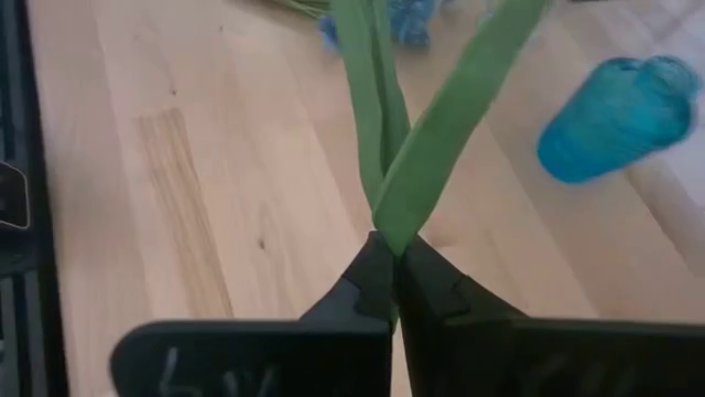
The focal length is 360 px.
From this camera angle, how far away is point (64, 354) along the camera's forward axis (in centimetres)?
20.5

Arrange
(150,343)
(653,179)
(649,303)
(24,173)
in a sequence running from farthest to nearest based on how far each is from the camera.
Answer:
(653,179)
(649,303)
(24,173)
(150,343)

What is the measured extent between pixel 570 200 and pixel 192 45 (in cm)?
33.6

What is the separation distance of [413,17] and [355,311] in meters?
0.291

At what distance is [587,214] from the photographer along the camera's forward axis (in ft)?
0.926

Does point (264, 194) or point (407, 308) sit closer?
point (407, 308)

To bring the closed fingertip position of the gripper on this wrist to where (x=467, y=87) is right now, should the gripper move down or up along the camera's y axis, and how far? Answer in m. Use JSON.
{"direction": "up", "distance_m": 0.049}

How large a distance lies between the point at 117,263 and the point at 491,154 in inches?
11.15

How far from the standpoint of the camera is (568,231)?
27.4cm

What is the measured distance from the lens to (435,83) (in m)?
0.315

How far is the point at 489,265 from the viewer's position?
0.255m

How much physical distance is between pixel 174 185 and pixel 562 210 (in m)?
0.293

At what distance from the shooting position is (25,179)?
0.231 metres

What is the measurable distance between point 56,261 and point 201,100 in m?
0.146

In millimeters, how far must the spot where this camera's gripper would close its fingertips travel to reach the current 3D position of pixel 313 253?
141

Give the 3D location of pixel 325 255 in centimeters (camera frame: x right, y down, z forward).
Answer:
(-1.8, 3.9, 24.4)

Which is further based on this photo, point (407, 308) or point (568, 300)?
point (568, 300)

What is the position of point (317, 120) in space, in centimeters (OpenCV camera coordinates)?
(-2.8, -6.2, 28.5)

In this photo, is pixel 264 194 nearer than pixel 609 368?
No

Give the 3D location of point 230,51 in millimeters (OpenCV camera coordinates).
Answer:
(-103, -124, 301)

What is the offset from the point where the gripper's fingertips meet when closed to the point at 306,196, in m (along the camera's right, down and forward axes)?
(-0.044, -0.020, 0.150)

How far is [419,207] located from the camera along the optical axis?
0.329 ft

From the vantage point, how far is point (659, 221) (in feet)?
0.944

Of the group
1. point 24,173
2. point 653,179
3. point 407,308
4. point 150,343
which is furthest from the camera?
point 653,179

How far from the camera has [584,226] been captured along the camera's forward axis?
27.7 centimetres

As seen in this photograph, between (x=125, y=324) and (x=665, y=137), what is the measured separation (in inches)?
13.88

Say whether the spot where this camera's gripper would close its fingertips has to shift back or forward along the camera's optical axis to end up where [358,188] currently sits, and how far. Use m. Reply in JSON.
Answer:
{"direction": "forward", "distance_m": 0.157}
